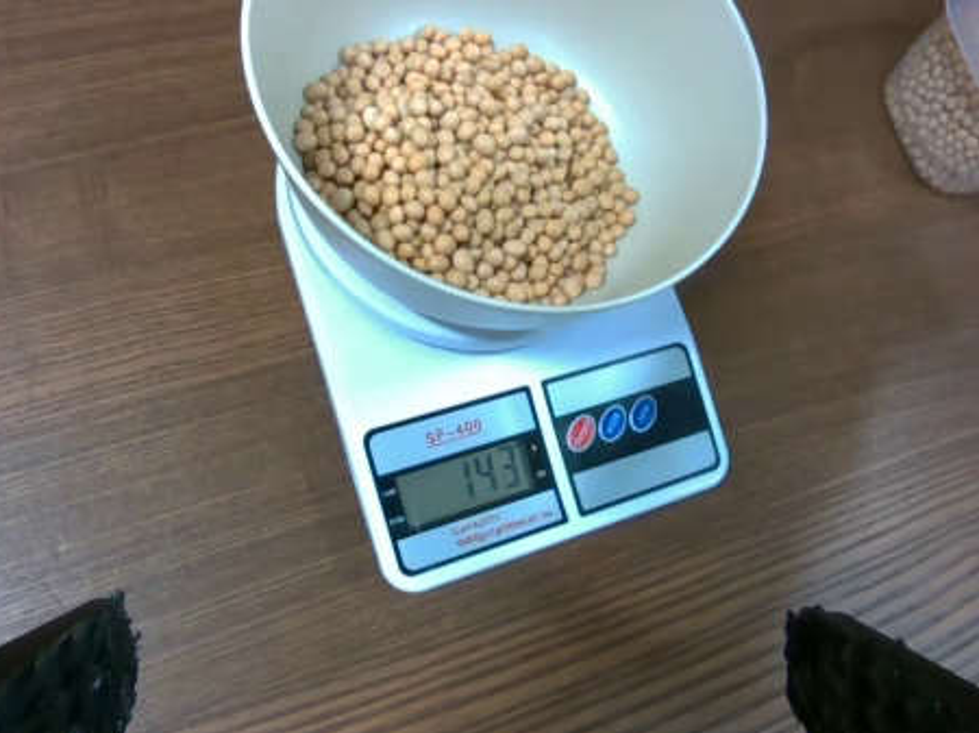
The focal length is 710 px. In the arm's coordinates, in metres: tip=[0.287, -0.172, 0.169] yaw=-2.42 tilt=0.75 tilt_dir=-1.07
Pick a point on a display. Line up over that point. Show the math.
Display: pixel (484, 477)
Spot straight below the gripper: (379, 609)
Gap right in the picture: about 0.037 m
Gap up in the picture: about 0.049 m
Picture right, in the arm's axes = (cos(yaw), sin(yaw)) = (cos(-2.42), sin(-2.42)) = (-0.751, -0.661)
Picture up, in the arm's axes = (-sin(yaw), cos(yaw)) = (0.661, -0.751)
Move = gap right * picture right + gap up * picture up = 0.037 * (-0.751, -0.661) + 0.049 * (0.661, -0.751) = (0.005, -0.061) m
Goal = tip + move = (0.287, -0.172) + (0.005, -0.061) = (0.292, -0.233) m
Distance to move = sqrt(0.005^2 + (-0.061)^2) = 0.061 m
Lined up before the move (within 0.02 m)? 0.061 >= 0.02, so no
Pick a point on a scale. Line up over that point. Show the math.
Scale: pixel (523, 438)
Spot straight below the gripper: (379, 609)
Gap right in the picture: about 0.052 m
Gap up in the picture: about 0.065 m
Picture right, in the arm's axes = (cos(yaw), sin(yaw)) = (cos(-2.42), sin(-2.42)) = (-0.751, -0.661)
Picture up, in the arm's axes = (-sin(yaw), cos(yaw)) = (0.661, -0.751)
Move = gap right * picture right + gap up * picture up = 0.052 * (-0.751, -0.661) + 0.065 * (0.661, -0.751) = (0.004, -0.083) m
Goal = tip + move = (0.287, -0.172) + (0.004, -0.083) = (0.291, -0.255) m
Distance to move = sqrt(0.004^2 + (-0.083)^2) = 0.083 m
Lined up before the move (within 0.02 m)? 0.083 >= 0.02, so no
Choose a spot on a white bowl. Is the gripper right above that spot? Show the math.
White bowl: pixel (658, 55)
Spot straight below the gripper: (379, 609)
Gap right in the picture: about 0.091 m
Gap up in the picture: about 0.204 m
Picture right, in the arm's axes = (cos(yaw), sin(yaw)) = (cos(-2.42), sin(-2.42)) = (-0.751, -0.661)
Picture up, in the arm's axes = (-sin(yaw), cos(yaw)) = (0.661, -0.751)
Move = gap right * picture right + gap up * picture up = 0.091 * (-0.751, -0.661) + 0.204 * (0.661, -0.751) = (0.067, -0.213) m
Goal = tip + move = (0.287, -0.172) + (0.067, -0.213) = (0.354, -0.385) m
Distance to move = sqrt(0.067^2 + (-0.213)^2) = 0.223 m
Lined up (within 0.02 m)? 0.223 >= 0.02, so no
